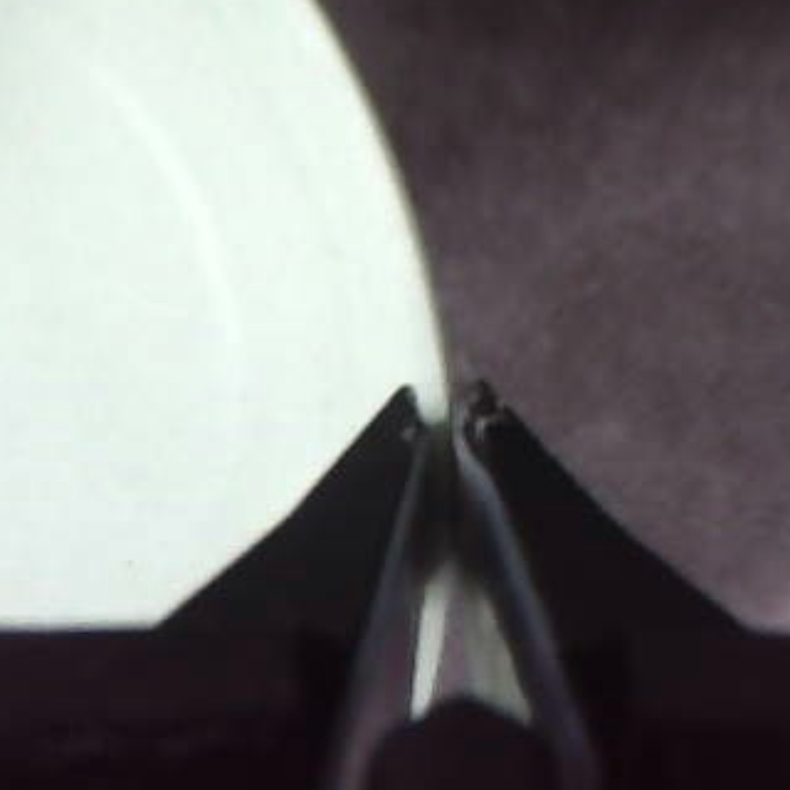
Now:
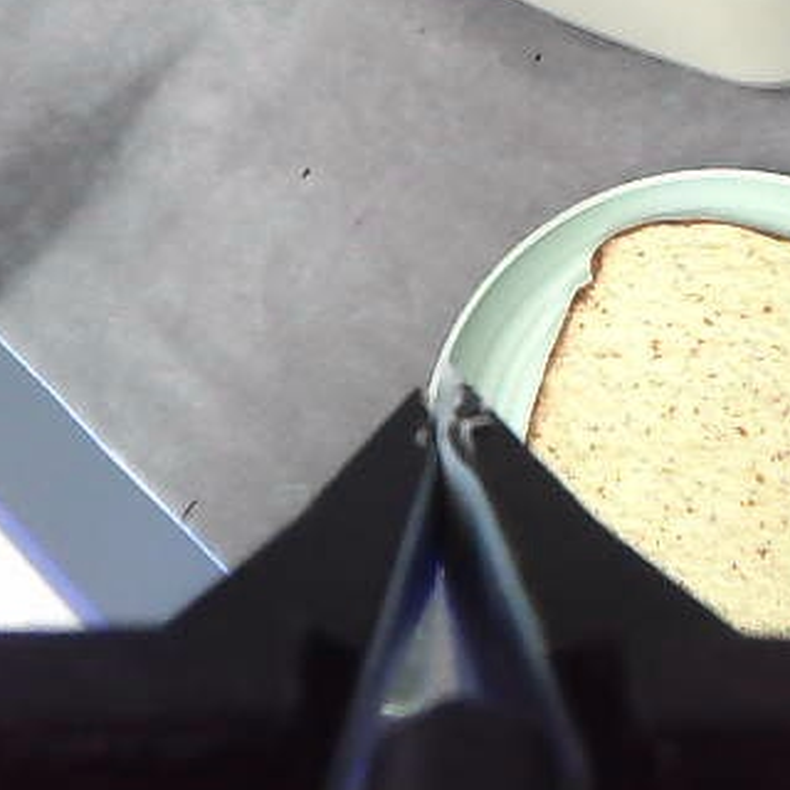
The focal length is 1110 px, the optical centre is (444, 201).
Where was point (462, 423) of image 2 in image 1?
on the gripper
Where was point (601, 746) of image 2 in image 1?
on the gripper
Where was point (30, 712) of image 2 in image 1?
on the gripper
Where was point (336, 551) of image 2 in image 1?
on the gripper
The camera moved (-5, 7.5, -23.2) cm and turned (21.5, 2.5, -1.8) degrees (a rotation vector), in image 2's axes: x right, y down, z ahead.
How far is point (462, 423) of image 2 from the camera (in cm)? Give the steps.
In image 1: it moves with the camera, so can't triangulate
Depth: about 11.7 cm
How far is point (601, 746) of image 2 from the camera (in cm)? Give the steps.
In image 1: it moves with the camera, so can't triangulate
Depth: about 6.3 cm
